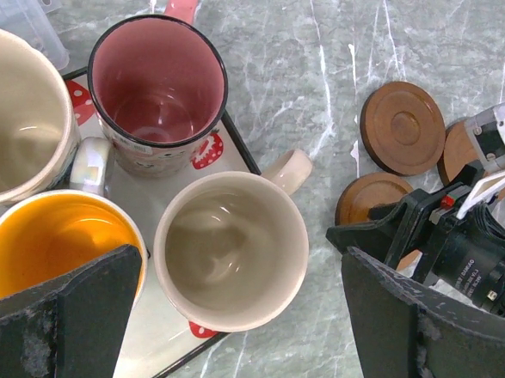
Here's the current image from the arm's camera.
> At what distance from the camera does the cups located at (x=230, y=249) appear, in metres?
0.341 m
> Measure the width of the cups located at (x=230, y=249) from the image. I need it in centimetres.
9.0 cm
